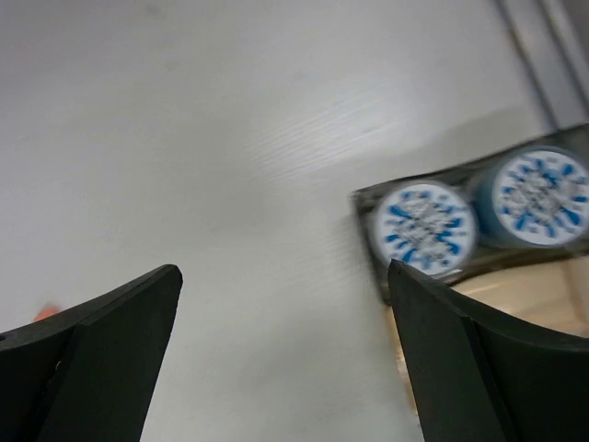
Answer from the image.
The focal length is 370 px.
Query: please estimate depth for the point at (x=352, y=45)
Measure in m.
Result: Close to 0.305m.
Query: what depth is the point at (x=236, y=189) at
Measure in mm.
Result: I'd say 318mm.
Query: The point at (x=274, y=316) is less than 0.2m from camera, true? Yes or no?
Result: No
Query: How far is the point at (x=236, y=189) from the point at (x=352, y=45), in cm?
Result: That's roughly 15.7cm.
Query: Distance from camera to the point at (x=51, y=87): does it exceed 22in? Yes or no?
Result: No
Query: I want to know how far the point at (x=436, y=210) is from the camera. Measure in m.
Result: 0.226m or so.
